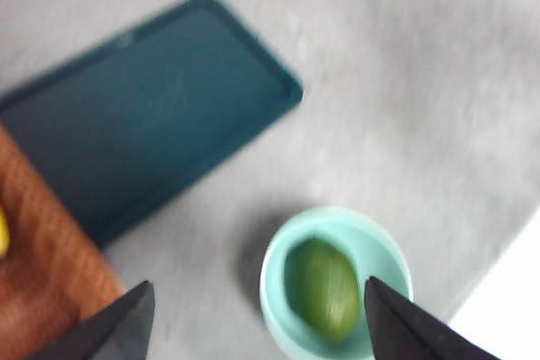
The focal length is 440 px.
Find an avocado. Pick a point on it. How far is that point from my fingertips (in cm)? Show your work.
Where the fingertips would meet: at (264, 291), depth ≈ 12.3 cm
Avocado: at (322, 287), depth ≈ 34.9 cm
Forward = object depth - fingertip depth = 34.9 - 12.3 = 22.6 cm
Right of the fingertips ≈ 4.7 cm
Down from the fingertips ≈ 5.1 cm
Total distance = √(forward² + right² + down²) = √(22.6² + 4.7² + 5.1²) = 23.6 cm
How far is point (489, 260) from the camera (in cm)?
43.7
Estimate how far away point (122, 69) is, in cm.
42.1
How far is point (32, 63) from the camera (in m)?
0.404
